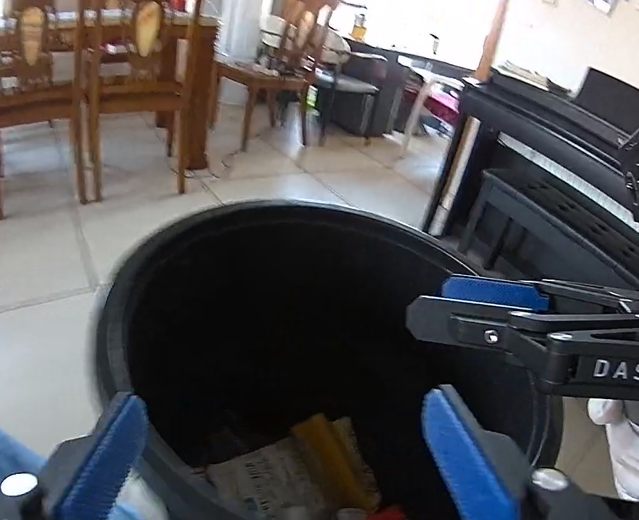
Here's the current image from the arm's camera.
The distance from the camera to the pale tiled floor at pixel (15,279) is 4 ft.
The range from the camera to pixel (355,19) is 10 ft.
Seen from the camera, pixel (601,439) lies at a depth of 4 ft.
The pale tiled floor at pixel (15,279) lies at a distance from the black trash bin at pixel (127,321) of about 4 ft.
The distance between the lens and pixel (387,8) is 12 ft.
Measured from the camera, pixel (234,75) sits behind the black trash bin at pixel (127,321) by 7 ft.
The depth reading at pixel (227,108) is 10 ft.
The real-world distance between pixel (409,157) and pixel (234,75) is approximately 4 ft.
